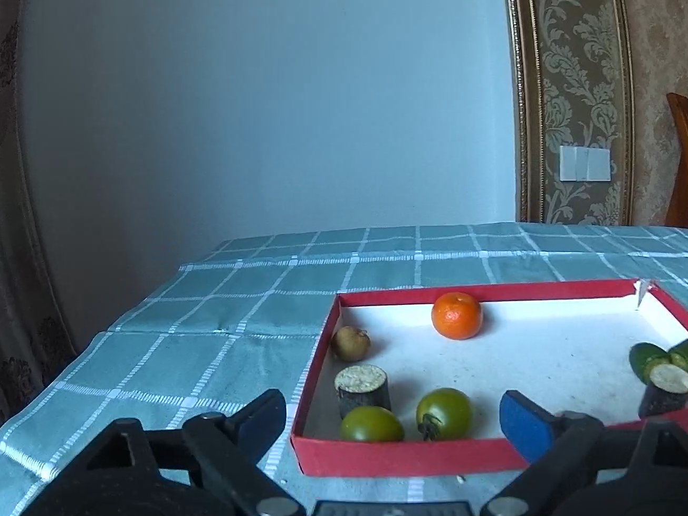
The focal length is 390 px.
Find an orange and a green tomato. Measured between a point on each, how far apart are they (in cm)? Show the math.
Orange: pixel (456, 314), depth ≈ 32.3 cm
Green tomato: pixel (444, 411), depth ≈ 21.6 cm
Offset across the image ≈ 5.7 cm
Depth offset = 32.3 - 21.6 = 10.7 cm
Total distance = sqrt(offset across the image^2 + depth offset^2) = sqrt(5.7^2 + 10.7^2) = 12.1 cm
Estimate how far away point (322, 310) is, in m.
0.41
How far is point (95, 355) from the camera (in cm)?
34.1
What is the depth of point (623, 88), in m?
0.83
